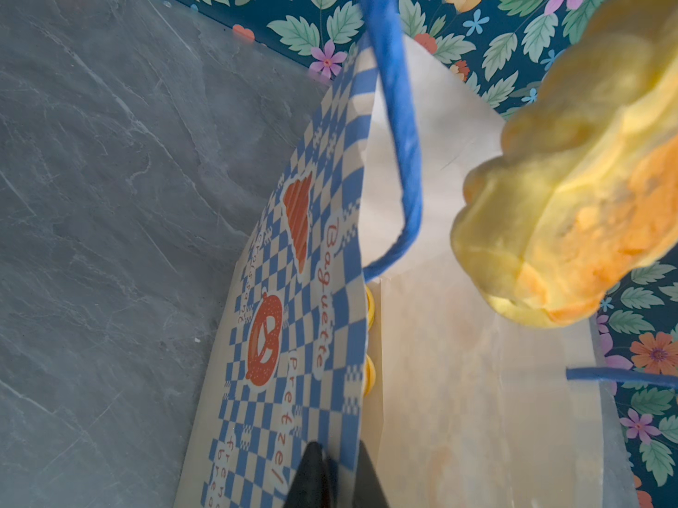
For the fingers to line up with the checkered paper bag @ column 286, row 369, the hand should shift 2 centimeters to the left.
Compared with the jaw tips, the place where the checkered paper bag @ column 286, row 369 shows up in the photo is higher.
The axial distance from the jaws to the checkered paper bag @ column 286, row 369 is 3 centimeters.
